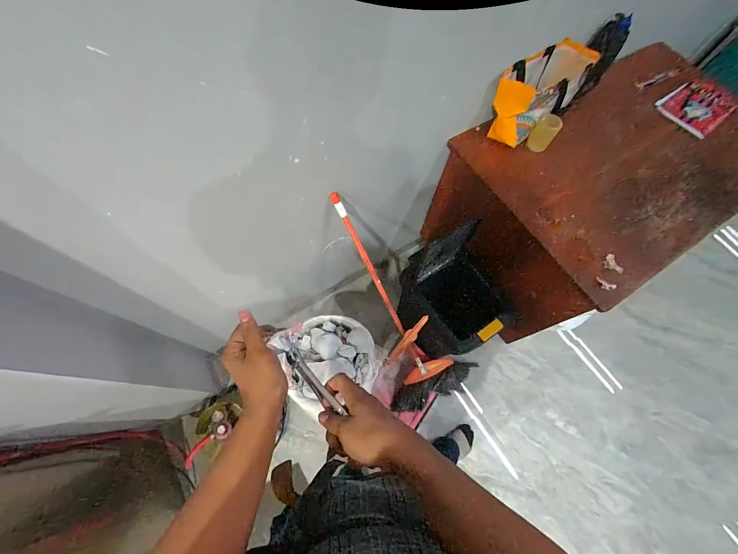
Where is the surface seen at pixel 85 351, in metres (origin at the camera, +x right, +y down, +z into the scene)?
(-0.627, 0.164, 0.696)

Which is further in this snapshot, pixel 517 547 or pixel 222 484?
pixel 222 484

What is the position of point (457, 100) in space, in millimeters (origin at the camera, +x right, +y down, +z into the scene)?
(261, -518, 928)

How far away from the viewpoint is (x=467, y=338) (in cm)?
105.3

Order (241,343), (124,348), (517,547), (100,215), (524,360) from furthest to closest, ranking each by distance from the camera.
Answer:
(524,360)
(124,348)
(100,215)
(241,343)
(517,547)

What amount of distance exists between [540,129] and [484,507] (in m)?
0.977

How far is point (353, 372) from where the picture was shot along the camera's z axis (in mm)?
1041

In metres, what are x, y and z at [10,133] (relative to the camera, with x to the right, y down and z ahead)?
(-0.577, -0.231, 0.508)

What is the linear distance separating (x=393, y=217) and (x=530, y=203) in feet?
1.582

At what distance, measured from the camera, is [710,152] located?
973 millimetres

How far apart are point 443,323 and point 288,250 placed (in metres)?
0.588

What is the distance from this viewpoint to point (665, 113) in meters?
1.043

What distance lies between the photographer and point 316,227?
3.319 ft

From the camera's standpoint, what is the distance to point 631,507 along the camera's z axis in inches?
48.53

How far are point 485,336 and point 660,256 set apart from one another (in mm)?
505

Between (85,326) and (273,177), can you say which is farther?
(273,177)

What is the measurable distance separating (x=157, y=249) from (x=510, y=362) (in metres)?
1.360

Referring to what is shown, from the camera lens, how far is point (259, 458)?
39.5 cm

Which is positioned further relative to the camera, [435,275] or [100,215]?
[435,275]

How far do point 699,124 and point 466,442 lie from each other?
135.7 cm

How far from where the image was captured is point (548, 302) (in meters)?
0.934

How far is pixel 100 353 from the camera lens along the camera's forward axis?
0.728 m

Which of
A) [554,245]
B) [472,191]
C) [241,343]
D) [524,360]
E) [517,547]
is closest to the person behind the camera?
[517,547]
